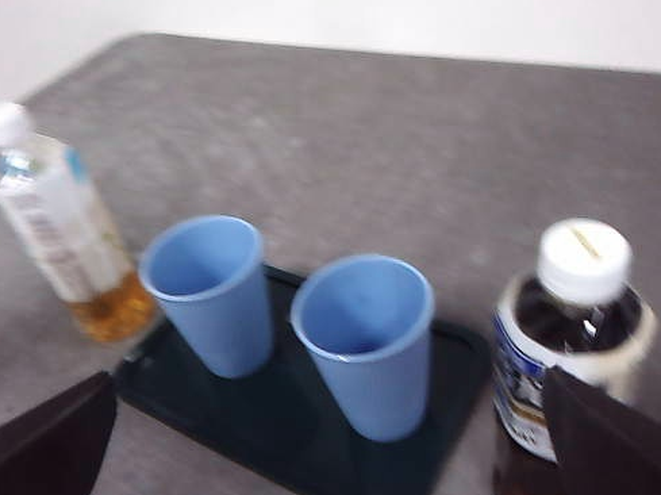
1. If a cloth is pulled across the picture starting from the left edge, which gets covered first: the dark tea bottle @ (x=571, y=315) or the blue cup @ (x=361, y=313)?
the blue cup
2. Someone meant to say 'the right one' of the blue cup @ (x=361, y=313) and the white cap @ (x=583, y=265), as the camera sees them, but said 'the left one' by mistake. Which did they intend, the blue cup @ (x=361, y=313) or the white cap @ (x=583, y=265)?
the white cap
3. Stitching this image onto the right end of a panorama, would the white cap @ (x=583, y=265) sit nearer the stitch line than the far edge?
no
